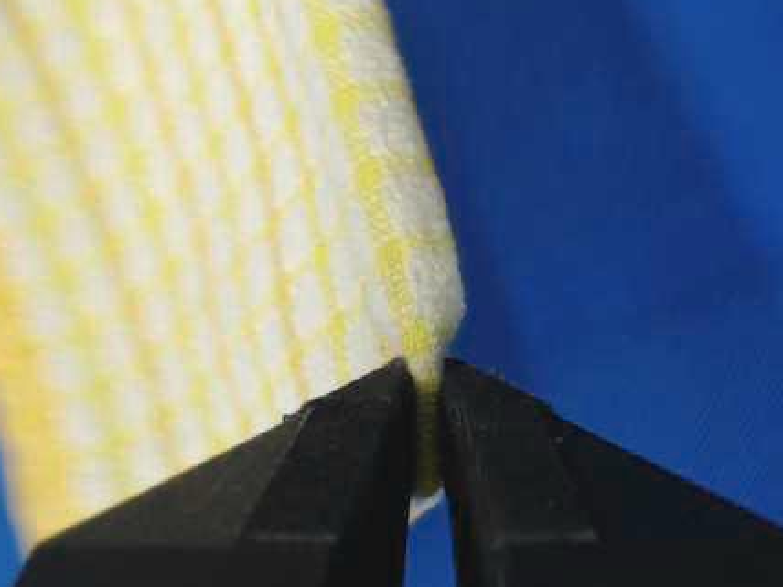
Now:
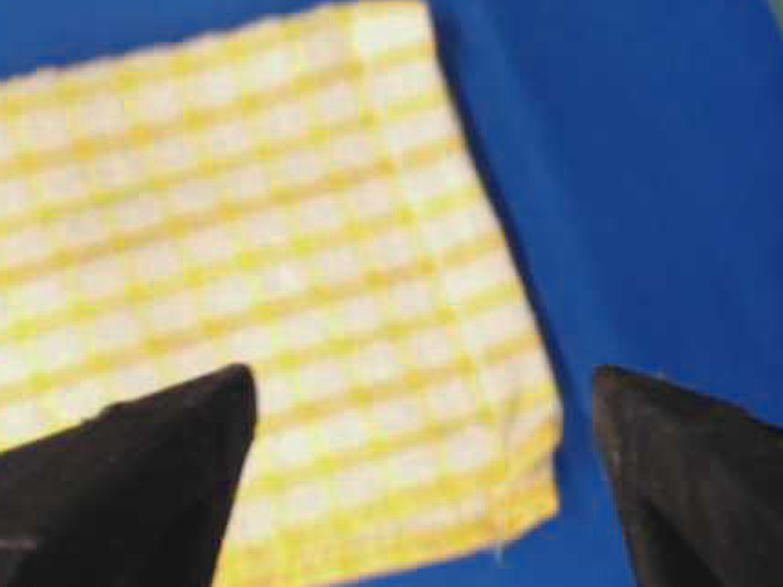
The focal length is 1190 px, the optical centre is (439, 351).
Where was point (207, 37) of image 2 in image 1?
out of view
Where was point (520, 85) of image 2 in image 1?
out of view
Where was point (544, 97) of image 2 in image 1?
out of view
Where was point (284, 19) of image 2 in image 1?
out of view
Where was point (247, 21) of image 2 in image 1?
out of view
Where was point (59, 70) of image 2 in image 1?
out of view
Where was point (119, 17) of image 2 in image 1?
out of view
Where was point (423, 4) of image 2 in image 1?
out of view
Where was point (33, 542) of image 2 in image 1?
on the gripper
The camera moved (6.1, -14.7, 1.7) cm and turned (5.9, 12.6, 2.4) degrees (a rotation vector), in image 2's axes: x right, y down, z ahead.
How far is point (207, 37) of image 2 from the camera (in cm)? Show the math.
Same point in image 1: out of view, so can't triangulate
Depth by eye ≈ 30.1 cm
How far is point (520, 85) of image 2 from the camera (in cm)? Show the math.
Same point in image 1: out of view, so can't triangulate
Depth by eye ≈ 31.2 cm
